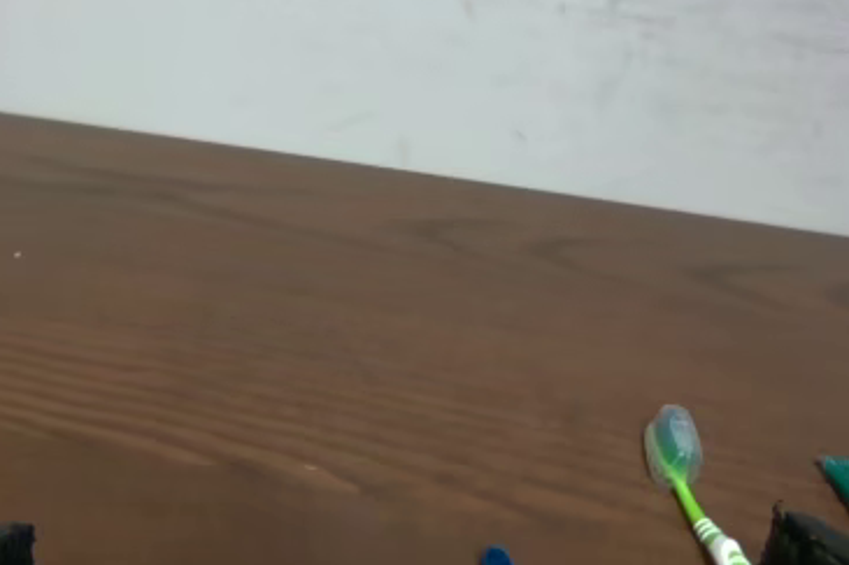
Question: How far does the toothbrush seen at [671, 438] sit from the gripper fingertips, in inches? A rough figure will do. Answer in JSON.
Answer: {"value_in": 11}

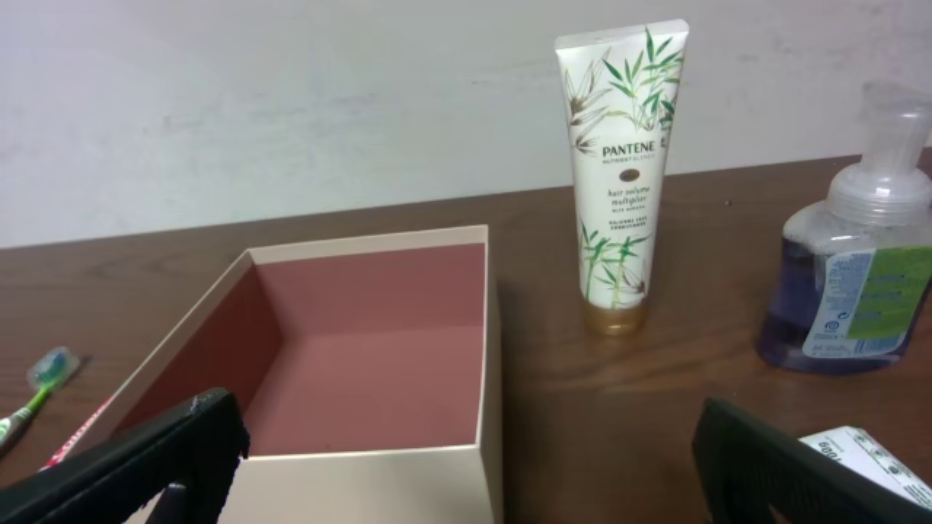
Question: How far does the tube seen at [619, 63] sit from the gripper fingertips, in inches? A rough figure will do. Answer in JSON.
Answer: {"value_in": 10}

